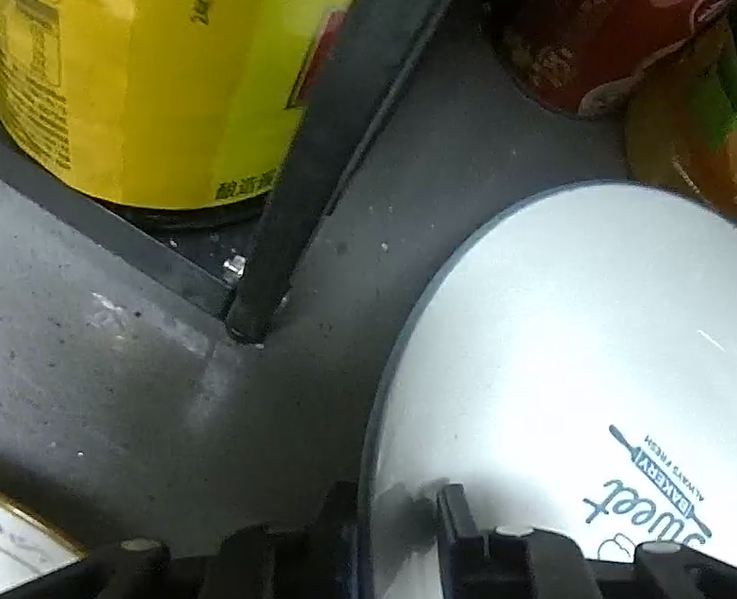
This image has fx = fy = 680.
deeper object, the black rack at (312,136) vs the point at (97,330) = point at (97,330)
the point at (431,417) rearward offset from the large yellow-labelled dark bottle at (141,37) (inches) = 2.4
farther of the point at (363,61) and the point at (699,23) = point at (699,23)
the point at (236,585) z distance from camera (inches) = 3.3
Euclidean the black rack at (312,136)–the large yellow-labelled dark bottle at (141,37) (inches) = 1.4
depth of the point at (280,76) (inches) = 4.6
